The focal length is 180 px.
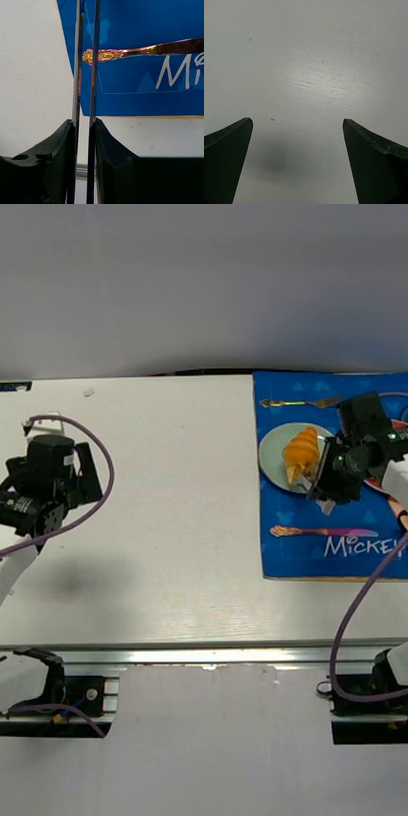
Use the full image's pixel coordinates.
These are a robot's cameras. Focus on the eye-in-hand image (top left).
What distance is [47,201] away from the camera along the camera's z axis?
0.204 ft

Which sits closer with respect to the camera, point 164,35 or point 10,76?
point 164,35

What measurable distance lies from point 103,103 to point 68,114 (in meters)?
0.080

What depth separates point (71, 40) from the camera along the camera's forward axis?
280 millimetres

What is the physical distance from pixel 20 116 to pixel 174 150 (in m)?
0.318

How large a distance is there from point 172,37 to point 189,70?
0.168ft

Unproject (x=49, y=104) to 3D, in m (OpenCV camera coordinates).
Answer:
(-0.103, 0.006, 0.356)

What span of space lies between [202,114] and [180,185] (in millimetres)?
281

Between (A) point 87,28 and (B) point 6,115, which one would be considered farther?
(B) point 6,115

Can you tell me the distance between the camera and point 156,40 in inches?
9.79

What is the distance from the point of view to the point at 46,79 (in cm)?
33.1

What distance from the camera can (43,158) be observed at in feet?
0.231

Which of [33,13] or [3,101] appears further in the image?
[3,101]

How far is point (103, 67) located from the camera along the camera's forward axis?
28.8 cm

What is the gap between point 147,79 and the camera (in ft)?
0.911

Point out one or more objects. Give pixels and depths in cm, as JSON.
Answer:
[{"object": "gold-handled iridescent spoon", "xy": [166, 47], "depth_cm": 25.0}]

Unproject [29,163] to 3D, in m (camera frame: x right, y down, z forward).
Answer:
(-0.016, 0.014, 0.040)

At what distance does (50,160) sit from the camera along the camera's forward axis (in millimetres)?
65
